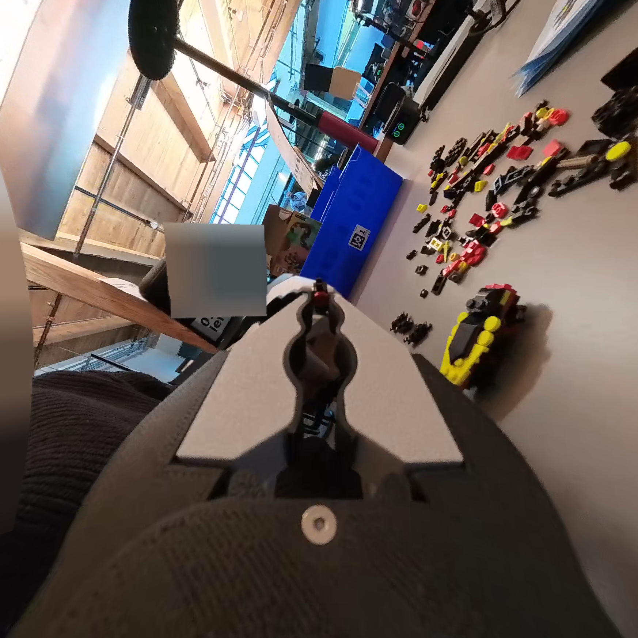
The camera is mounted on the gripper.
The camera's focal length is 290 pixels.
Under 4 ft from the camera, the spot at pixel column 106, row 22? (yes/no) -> no
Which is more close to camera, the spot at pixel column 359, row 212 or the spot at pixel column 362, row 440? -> spot at pixel column 362, row 440
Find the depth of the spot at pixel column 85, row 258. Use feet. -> 12.4
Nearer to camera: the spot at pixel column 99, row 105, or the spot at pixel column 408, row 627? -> spot at pixel column 408, row 627
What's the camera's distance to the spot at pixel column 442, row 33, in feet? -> 6.1
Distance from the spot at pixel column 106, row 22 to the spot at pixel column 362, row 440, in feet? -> 10.4
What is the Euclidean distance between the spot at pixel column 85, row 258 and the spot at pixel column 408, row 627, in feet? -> 16.0
